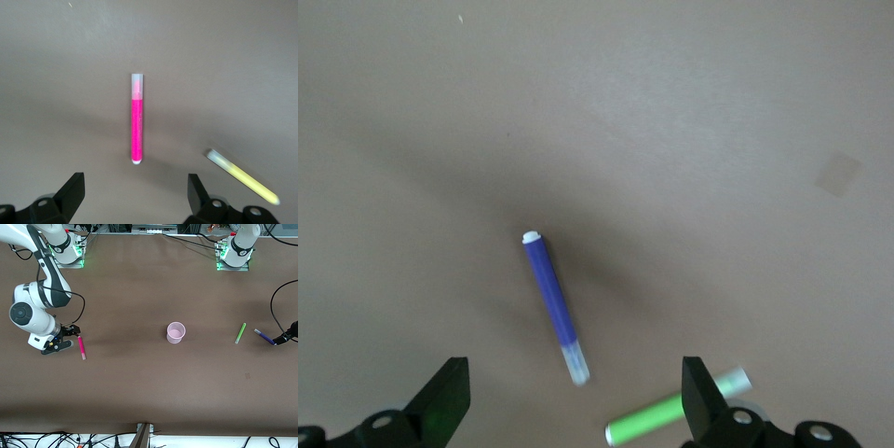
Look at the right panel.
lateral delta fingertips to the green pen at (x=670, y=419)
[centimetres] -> 7.1 centimetres to the right
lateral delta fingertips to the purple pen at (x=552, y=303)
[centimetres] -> 2.7 centimetres to the left
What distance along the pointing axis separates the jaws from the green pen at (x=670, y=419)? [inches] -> 5.1 inches
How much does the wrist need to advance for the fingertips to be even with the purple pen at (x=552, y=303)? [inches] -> 4.8 inches
